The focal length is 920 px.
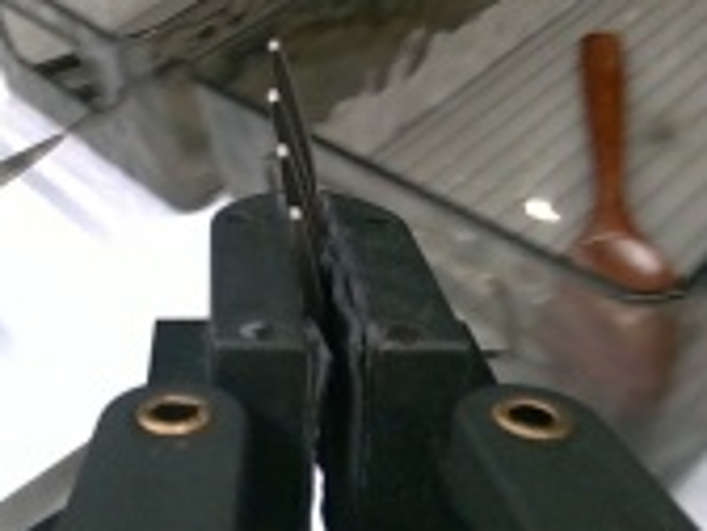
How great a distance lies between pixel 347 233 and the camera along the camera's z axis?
3.87 inches

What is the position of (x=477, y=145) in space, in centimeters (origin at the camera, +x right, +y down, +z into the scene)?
(4.3, -4.3, 33.7)

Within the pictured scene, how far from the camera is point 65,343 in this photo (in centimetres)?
29.6

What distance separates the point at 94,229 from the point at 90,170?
3.9cm

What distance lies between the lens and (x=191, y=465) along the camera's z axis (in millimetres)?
63

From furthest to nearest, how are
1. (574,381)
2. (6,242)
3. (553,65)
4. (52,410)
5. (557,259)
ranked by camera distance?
1. (553,65)
2. (6,242)
3. (52,410)
4. (574,381)
5. (557,259)

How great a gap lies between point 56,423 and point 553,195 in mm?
174

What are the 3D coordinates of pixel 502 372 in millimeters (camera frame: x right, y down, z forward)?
(35, 26, 237)

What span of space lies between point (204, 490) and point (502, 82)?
1.050ft

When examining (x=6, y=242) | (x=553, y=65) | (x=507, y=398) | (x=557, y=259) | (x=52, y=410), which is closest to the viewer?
(x=507, y=398)

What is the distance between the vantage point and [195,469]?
0.06 m

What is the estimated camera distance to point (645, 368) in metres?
0.20

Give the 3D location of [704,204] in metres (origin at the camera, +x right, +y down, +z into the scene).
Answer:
(0.105, -0.019, 0.298)

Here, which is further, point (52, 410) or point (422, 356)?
point (52, 410)

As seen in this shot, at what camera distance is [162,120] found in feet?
1.00

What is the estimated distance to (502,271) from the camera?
204 mm

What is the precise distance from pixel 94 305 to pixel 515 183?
0.487ft

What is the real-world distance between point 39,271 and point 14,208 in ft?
0.14

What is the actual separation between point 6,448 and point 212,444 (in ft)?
0.75

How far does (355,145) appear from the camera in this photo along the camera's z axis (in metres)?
0.34

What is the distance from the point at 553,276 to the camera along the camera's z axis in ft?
0.62

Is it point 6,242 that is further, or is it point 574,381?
point 6,242

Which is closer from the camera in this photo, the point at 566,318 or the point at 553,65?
the point at 566,318
